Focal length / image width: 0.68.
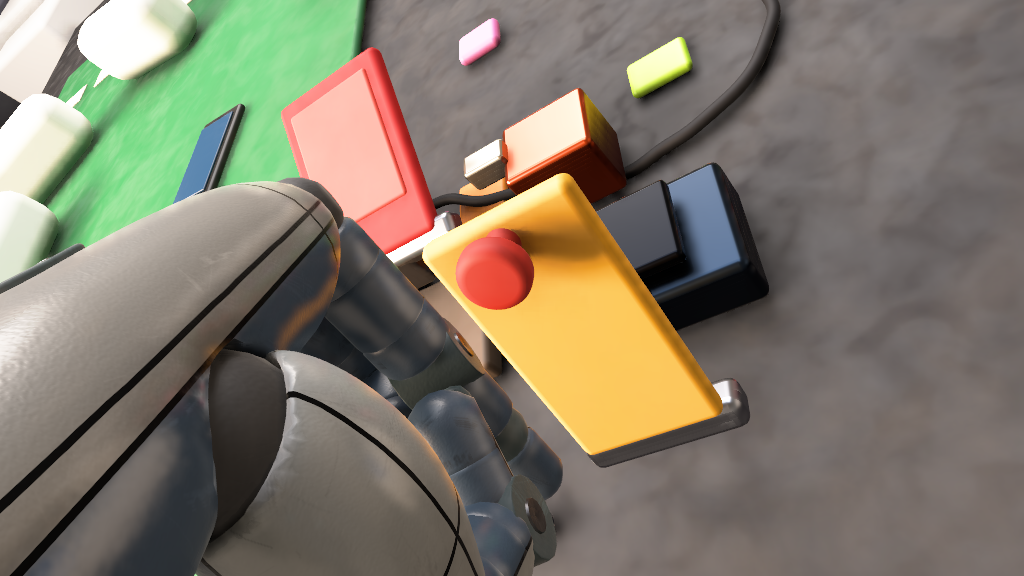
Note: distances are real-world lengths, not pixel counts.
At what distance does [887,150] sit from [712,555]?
0.697 ft

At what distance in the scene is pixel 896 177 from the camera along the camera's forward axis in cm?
33.9

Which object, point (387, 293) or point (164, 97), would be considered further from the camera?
point (164, 97)

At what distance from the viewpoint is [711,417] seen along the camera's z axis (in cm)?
26.5

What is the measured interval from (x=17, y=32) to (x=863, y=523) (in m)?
2.544

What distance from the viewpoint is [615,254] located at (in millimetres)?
229

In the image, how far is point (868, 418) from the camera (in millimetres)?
296

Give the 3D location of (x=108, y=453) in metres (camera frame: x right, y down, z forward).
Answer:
(-0.035, 0.014, 0.062)

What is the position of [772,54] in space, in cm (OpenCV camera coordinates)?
(15.5, -13.9, 42.2)

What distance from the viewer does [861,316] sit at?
31.8cm

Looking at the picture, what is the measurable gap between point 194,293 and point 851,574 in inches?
10.94

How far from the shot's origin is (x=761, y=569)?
0.293 meters

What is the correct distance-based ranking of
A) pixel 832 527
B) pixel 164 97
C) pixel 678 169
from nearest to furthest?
pixel 832 527, pixel 678 169, pixel 164 97

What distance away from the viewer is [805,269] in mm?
345

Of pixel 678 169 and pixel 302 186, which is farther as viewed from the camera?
pixel 678 169

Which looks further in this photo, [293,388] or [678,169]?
[678,169]

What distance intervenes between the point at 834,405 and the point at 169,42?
1.122 meters

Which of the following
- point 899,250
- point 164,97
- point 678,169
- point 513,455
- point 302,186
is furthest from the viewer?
point 164,97

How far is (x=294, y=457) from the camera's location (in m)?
0.078

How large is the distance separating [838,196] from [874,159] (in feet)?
0.081

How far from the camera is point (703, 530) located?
315mm

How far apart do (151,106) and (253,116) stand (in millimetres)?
386

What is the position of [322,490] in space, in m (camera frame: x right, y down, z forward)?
(-0.021, 0.023, 0.079)
